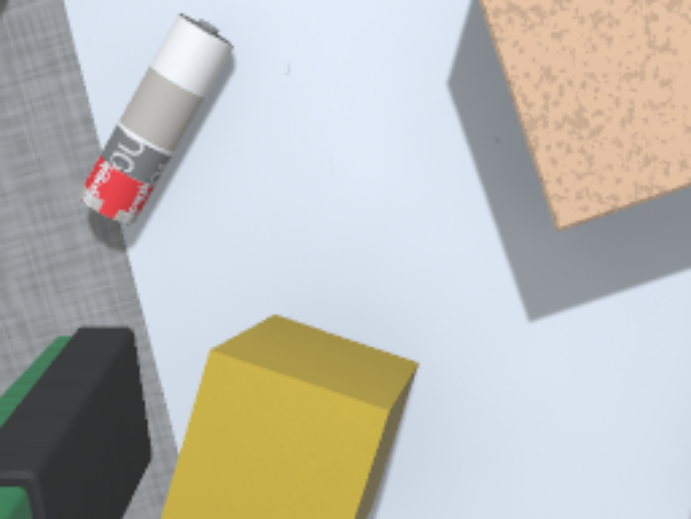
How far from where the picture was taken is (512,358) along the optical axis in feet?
0.801

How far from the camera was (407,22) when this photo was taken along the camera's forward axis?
24.2 cm

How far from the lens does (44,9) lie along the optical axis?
260 millimetres

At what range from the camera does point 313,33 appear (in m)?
0.246

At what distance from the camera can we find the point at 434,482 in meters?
0.251

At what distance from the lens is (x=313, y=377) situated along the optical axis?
20.7 cm
